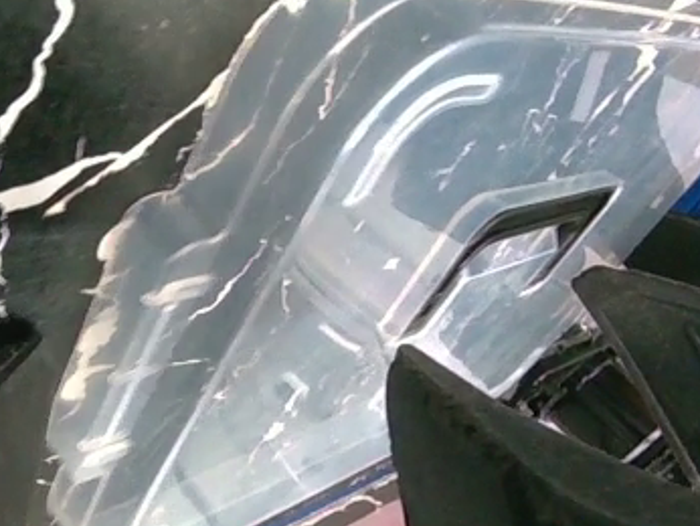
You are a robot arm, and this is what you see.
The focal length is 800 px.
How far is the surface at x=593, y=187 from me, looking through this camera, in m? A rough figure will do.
approx. 0.30 metres

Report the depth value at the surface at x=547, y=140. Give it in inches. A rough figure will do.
approx. 9 inches

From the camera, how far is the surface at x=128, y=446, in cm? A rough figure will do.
approx. 20 centimetres

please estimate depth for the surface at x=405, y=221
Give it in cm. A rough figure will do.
approx. 21 centimetres

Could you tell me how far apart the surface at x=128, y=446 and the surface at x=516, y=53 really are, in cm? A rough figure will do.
approx. 13 centimetres

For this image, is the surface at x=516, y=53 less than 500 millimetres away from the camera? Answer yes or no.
yes

